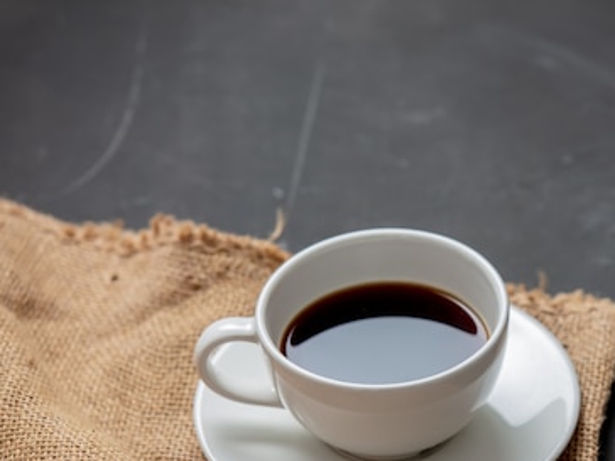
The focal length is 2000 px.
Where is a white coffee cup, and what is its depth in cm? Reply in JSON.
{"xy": [367, 404], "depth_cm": 70.1}
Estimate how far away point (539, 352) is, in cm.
78.5
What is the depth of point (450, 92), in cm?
95.8
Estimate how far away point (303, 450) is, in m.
0.75
